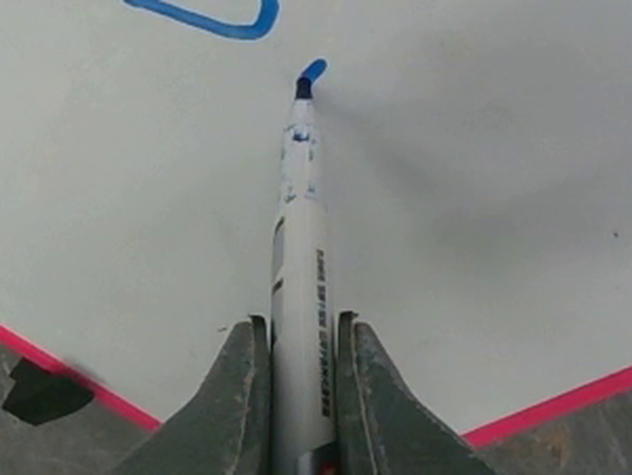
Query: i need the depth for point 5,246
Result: About 23 cm from the camera.
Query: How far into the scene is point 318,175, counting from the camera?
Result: About 16 cm from the camera.
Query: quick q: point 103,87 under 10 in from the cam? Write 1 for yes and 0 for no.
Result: 1
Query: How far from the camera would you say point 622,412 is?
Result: I'd say 37 cm.
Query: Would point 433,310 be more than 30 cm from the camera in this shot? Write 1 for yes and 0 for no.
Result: 0
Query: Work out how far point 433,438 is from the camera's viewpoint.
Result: Close to 9 cm.
